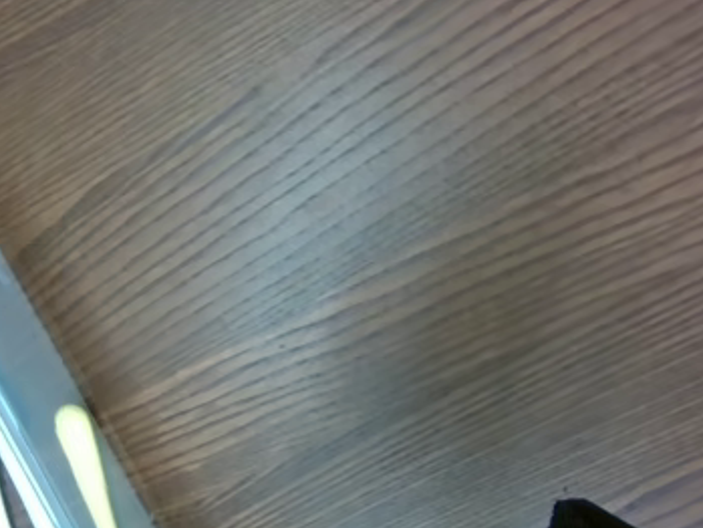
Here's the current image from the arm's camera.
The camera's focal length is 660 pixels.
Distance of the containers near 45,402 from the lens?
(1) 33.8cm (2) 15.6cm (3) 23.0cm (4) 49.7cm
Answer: (1) 33.8cm
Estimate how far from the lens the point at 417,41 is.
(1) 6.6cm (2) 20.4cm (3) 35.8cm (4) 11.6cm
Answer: (3) 35.8cm
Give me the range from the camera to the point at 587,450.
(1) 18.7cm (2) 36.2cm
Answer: (2) 36.2cm
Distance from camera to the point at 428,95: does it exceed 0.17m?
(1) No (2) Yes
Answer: (2) Yes
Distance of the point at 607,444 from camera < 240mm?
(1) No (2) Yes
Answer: (1) No
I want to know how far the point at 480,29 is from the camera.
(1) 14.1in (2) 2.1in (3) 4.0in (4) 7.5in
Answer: (1) 14.1in
